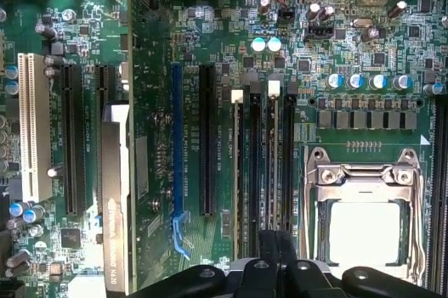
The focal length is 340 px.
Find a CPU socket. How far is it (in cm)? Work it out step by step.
Pixel: (366, 210)
Endpoints: (300, 214), (422, 216)
Span in the image = sqrt((422 - 300)**2 + (216 - 214)**2) = 122 px
Actual span ~ 7.5 cm
Distance from the camera = focal length * actual span / span in the image = 340 * 7.5 / 122 = 20.9 cm
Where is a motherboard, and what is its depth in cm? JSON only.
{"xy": [386, 41], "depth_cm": 20.2}
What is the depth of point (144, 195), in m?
0.148
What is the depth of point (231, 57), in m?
0.202
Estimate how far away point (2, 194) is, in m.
0.201
